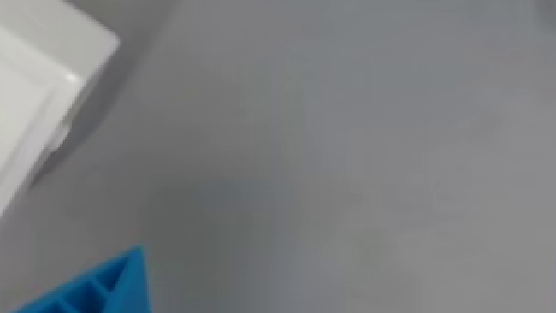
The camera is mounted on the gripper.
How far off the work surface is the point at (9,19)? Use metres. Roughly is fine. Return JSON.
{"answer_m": 0.04}
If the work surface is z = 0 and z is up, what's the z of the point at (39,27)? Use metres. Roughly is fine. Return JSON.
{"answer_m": 0.03}
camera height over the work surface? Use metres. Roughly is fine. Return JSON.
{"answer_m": 0.31}
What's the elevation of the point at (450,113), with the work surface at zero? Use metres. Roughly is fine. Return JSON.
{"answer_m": 0.00}
